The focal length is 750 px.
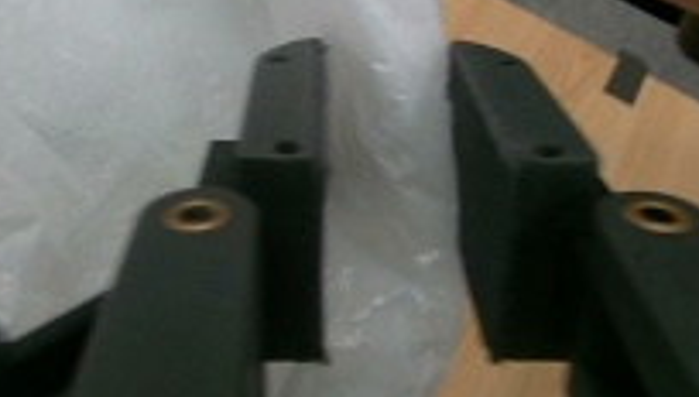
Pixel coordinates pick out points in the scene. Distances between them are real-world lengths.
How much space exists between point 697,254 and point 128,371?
0.05 meters

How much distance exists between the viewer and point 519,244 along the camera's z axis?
82 mm

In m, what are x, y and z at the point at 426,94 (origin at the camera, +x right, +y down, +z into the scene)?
(0.011, -0.015, 0.103)

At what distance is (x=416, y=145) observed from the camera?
0.339ft

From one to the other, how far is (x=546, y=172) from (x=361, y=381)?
45 millimetres

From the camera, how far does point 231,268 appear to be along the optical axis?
0.219ft

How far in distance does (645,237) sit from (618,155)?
390mm

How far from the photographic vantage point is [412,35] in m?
0.10

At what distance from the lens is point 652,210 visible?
7.6 centimetres

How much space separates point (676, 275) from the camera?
0.07m

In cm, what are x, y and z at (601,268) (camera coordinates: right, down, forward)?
(2.4, 0.7, 7.2)

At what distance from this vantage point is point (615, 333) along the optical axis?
7.4cm

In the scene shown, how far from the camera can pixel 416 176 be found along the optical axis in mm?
104

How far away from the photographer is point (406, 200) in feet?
0.35

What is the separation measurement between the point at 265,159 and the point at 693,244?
0.04 m

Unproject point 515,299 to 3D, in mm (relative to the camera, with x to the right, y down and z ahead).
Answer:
(18, 11, 84)

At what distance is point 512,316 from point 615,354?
0.044 ft
